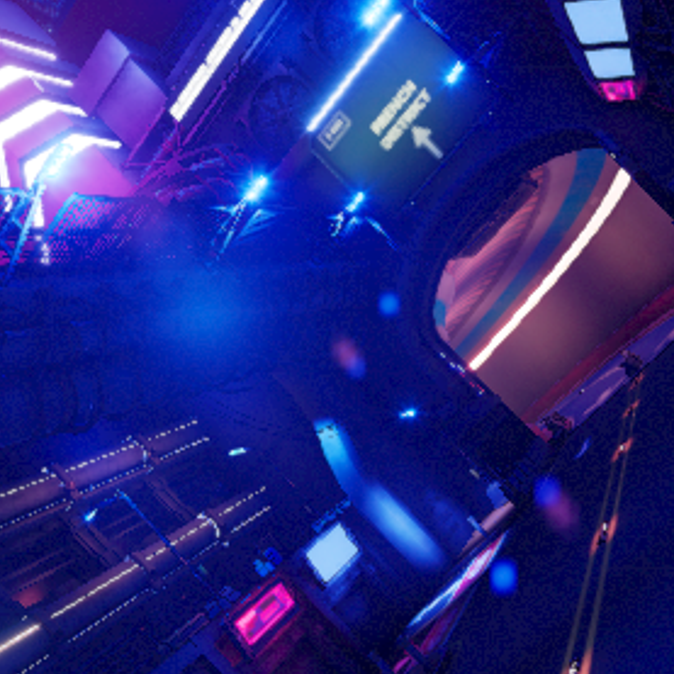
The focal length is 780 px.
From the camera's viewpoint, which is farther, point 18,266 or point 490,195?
point 490,195

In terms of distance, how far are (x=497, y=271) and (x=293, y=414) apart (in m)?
30.3

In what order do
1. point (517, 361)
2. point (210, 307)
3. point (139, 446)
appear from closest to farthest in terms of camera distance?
point (210, 307) → point (139, 446) → point (517, 361)

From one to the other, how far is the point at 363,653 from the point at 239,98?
2879cm

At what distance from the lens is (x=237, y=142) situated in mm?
42822

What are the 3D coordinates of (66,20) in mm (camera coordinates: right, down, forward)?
(-16092, -19063, 53171)

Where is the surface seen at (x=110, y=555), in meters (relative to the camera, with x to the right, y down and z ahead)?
(-8.49, 8.57, 30.56)

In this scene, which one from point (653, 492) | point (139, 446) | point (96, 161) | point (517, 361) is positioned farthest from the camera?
point (517, 361)

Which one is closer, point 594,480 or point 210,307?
point 594,480

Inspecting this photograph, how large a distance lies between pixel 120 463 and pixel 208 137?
18.0 metres

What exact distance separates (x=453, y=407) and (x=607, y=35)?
1873 cm

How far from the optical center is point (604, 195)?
4895 cm

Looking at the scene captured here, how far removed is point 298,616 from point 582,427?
59.6 ft

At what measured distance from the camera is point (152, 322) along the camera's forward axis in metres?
22.0

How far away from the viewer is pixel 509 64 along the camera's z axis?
30.5 m

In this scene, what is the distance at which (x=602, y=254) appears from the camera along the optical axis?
184ft

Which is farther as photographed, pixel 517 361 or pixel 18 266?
pixel 517 361

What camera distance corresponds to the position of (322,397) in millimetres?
34522

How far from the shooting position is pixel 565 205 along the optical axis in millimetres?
52438

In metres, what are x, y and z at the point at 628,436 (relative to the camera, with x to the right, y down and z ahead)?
(9.41, 3.23, 23.73)

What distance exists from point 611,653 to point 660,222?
1577 inches

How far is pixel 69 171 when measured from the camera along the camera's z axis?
4257cm

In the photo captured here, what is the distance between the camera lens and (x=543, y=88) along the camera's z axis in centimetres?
3340
